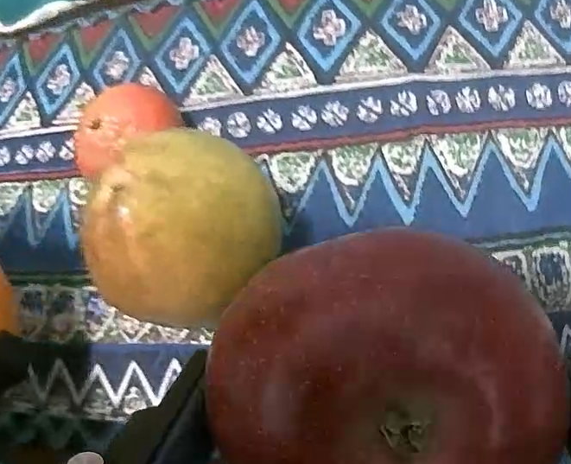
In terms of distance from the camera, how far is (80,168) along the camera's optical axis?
20.2 cm

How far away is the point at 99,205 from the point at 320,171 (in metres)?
0.10

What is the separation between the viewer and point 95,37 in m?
0.26

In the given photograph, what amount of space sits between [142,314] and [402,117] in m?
0.13

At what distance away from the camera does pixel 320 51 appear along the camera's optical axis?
224 mm

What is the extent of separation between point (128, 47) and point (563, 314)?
0.752 ft

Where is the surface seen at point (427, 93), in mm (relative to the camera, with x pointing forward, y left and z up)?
(210, -57, 58)

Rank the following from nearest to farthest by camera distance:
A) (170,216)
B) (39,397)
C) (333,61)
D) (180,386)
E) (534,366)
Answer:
(534,366) → (180,386) → (170,216) → (39,397) → (333,61)

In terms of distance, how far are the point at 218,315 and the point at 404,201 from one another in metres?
0.09

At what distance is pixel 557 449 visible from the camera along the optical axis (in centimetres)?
8.5

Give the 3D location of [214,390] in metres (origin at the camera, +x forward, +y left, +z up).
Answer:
(0.099, 0.014, -0.030)

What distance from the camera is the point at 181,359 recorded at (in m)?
0.19

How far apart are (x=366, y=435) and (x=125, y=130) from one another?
149 millimetres

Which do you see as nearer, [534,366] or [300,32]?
[534,366]

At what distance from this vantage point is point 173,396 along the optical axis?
3.98 inches

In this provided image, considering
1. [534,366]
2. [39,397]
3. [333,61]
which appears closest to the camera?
[534,366]

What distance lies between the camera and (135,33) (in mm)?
249

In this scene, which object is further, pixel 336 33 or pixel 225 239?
pixel 336 33

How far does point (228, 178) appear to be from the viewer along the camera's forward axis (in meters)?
0.15

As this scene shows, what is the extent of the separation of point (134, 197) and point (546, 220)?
14.5 centimetres

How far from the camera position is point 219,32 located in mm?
237

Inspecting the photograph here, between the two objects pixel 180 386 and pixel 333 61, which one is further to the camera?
pixel 333 61

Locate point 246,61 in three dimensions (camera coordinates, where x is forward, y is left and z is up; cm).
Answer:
(23.2, 1.9, 7.6)
